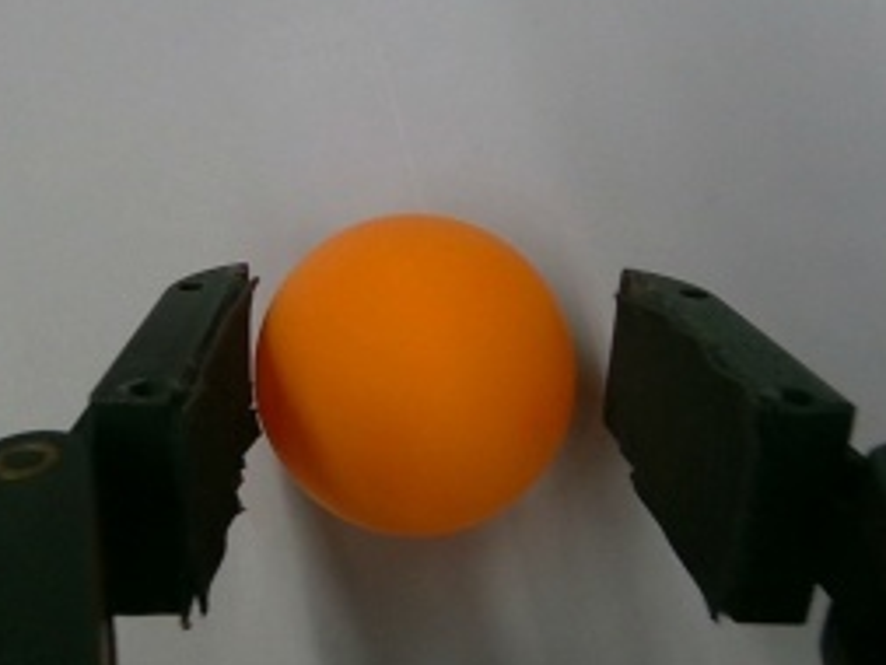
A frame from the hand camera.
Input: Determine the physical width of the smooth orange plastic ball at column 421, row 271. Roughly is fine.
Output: 3 centimeters
